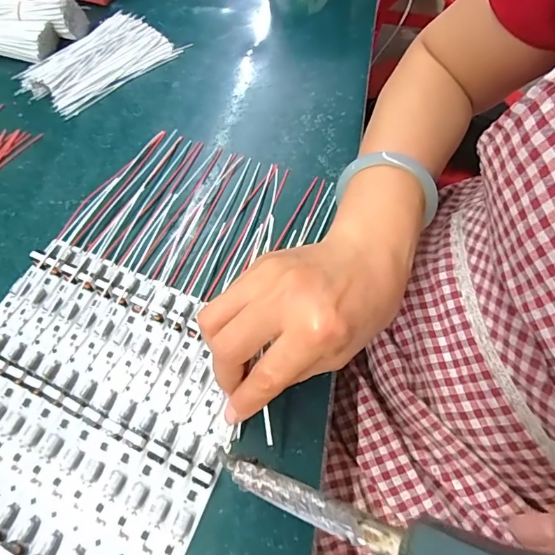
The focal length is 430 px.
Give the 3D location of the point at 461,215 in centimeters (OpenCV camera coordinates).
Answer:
(14.6, -5.2, 36.2)

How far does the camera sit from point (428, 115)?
32.2cm

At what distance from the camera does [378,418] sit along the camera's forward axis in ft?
1.11

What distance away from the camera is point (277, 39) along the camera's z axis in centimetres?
47.5

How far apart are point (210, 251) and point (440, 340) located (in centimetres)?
18.2

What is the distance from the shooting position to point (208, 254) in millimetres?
336

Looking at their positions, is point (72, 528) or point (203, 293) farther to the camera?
point (203, 293)

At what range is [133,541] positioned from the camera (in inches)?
9.63

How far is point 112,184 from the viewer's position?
0.36m

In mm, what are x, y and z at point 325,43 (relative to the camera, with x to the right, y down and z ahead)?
(53, -265, 473)

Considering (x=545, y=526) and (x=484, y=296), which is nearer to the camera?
(x=545, y=526)

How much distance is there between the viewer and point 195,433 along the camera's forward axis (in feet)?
0.90

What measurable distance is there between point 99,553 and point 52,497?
4.1cm

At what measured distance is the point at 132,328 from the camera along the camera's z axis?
30.0 centimetres

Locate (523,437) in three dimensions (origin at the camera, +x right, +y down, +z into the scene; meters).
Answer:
(0.152, 0.098, 0.301)

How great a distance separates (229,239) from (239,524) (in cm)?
18.9

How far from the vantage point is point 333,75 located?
0.45 meters

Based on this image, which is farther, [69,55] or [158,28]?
[158,28]

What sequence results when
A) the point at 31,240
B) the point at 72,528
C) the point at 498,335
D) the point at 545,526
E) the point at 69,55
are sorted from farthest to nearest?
the point at 69,55 > the point at 31,240 > the point at 498,335 > the point at 72,528 > the point at 545,526

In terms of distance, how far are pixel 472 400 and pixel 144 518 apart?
0.22 m

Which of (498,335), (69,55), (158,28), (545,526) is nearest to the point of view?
(545,526)

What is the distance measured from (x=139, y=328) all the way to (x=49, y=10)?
0.40 meters

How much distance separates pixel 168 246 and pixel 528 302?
24.0cm
